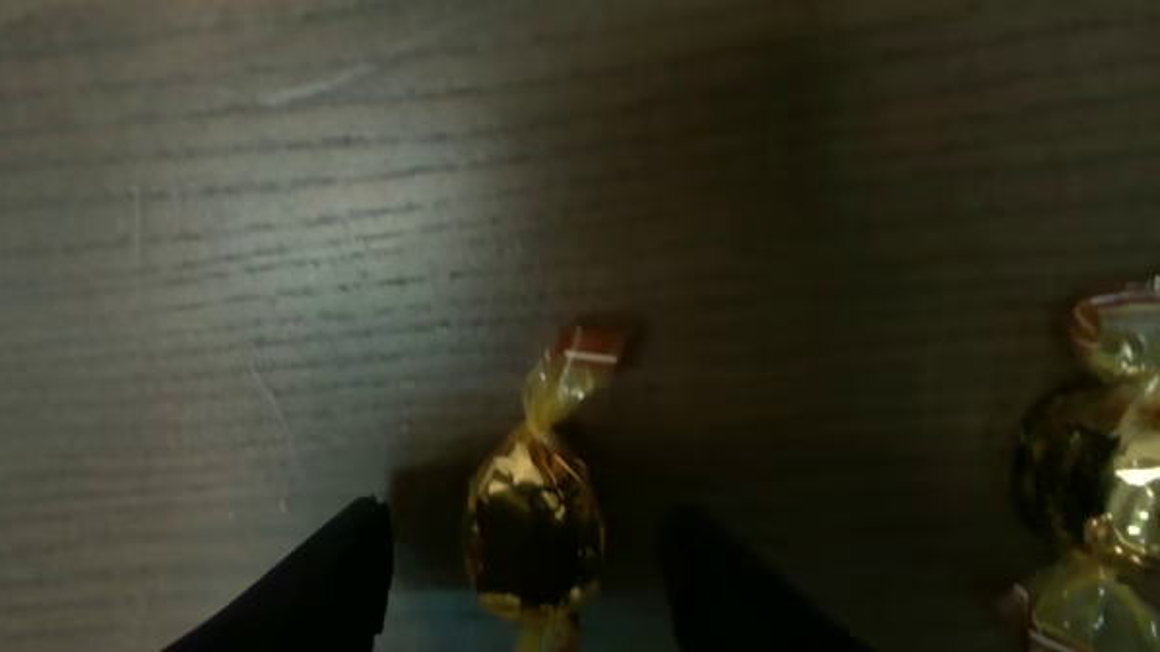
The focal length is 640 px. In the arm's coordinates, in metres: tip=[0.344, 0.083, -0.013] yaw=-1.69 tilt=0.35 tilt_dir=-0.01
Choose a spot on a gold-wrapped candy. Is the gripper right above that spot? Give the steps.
Gold-wrapped candy: pixel (538, 517)
Spot straight below the gripper: (537, 503)
Offset right in the image ≈ 0.001 m
Offset up in the image ≈ 0.003 m
Image right, in the arm's axes = (cos(yaw), sin(yaw)) = (cos(-1.69), sin(-1.69)) = (-0.119, -0.993)
Image up, in the arm's axes = (-sin(yaw), cos(yaw)) = (0.993, -0.119)
Move = offset right · image right + offset up · image up = 0.001 · (-0.119, -0.993) + 0.003 · (0.993, -0.119) = (0.003, -0.001) m
Target = tip + move = (0.344, 0.083) + (0.003, -0.001) = (0.347, 0.082) m
Length of the move = √(0.003² + (-0.001)²) = 0.003 m
Lined up (within 0.02 m)? 0.003 < 0.02, so yes
